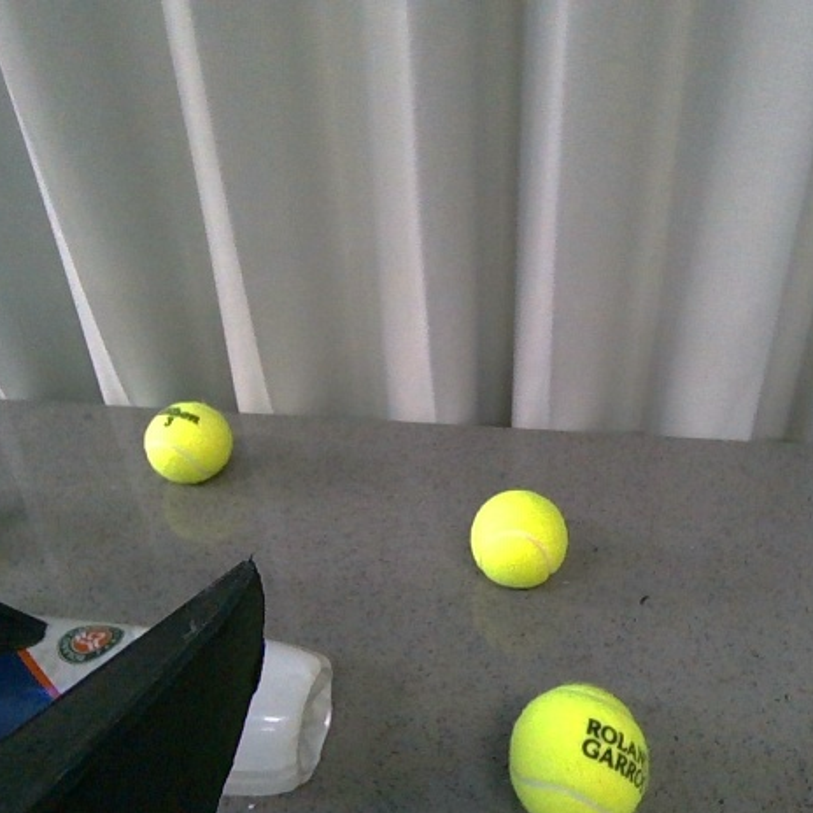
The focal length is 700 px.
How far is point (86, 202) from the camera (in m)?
0.612
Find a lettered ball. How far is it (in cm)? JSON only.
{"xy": [188, 442], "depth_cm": 56.9}
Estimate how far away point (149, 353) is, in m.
0.711
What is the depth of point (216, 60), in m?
0.530
